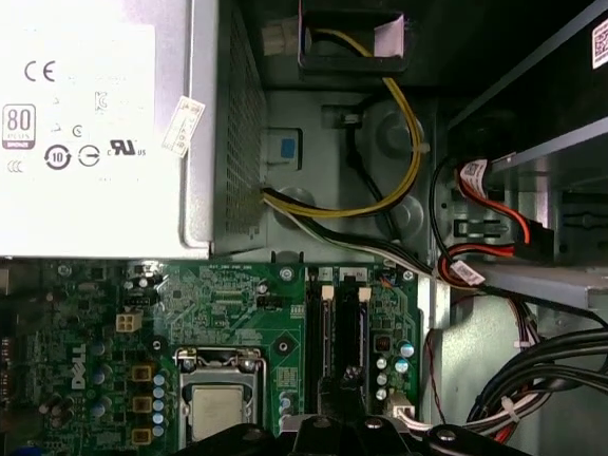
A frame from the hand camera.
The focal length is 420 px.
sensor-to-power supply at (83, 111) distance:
11.1 cm
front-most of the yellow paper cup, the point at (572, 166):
not visible
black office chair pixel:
no black office chair in this image
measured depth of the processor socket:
24.3 cm
